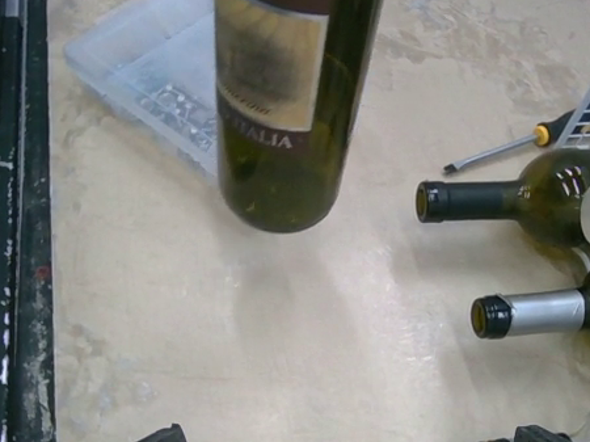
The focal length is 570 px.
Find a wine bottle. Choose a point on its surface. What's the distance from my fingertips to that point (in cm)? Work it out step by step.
Where the fingertips would meet: at (350, 440), depth ≈ 14.6 cm
Wine bottle: at (293, 22), depth ≈ 22.5 cm
Forward = object depth - fingertip depth = 22.5 - 14.6 = 7.9 cm
Right of the fingertips ≈ -2.4 cm
Down from the fingertips ≈ -14.6 cm
Straight-line distance = √(forward² + right² + down²) = √(7.9² + (-2.4)² + (-14.6)²) = 16.8 cm
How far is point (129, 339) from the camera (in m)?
0.38
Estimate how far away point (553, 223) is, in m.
0.41
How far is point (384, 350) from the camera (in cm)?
40.1
